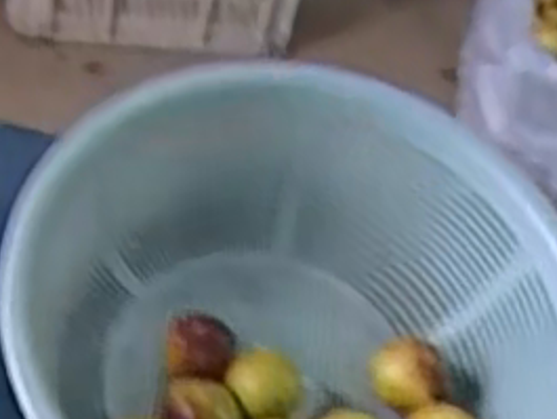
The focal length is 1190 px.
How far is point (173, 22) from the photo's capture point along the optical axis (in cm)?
146.0

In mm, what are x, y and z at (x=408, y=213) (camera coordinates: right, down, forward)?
(62, 3, 607)

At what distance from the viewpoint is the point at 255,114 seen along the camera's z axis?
1.829 ft

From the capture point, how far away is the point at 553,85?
45.27 inches

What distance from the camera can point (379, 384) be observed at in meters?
0.564

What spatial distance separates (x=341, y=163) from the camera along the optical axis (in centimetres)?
58.9

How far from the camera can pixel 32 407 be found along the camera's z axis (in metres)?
0.445

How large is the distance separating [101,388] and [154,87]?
0.144 metres

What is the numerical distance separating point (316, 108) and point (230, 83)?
4.3cm

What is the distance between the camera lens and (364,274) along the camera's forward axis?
619 mm

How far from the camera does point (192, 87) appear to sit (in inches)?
21.32

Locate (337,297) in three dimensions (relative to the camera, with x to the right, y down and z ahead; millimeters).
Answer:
(29, 45, 622)

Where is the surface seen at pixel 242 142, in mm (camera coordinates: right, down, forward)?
(-17, -31, 565)

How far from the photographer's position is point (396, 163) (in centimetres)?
59.3

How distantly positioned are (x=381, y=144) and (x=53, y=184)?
16.5 centimetres
